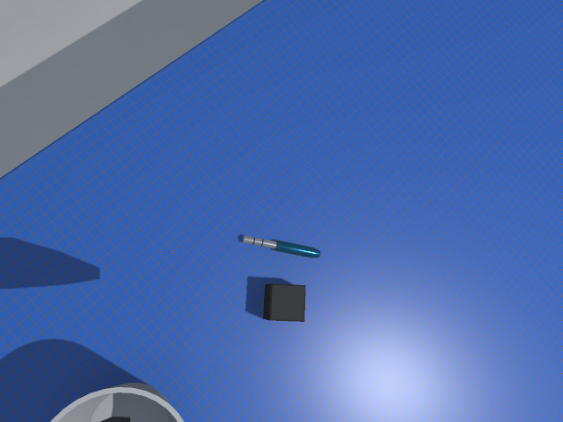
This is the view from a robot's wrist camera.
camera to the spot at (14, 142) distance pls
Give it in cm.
About 105.1 cm.
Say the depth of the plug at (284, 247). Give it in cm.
It's roughly 39.2 cm from the lens.
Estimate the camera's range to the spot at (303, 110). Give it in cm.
About 43.1 cm from the camera.
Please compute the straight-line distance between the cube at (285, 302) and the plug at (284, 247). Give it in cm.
It's about 5.1 cm.
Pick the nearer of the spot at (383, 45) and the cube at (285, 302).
The cube at (285, 302) is closer.
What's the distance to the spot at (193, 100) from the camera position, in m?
Roughly 0.408 m from the viewpoint.
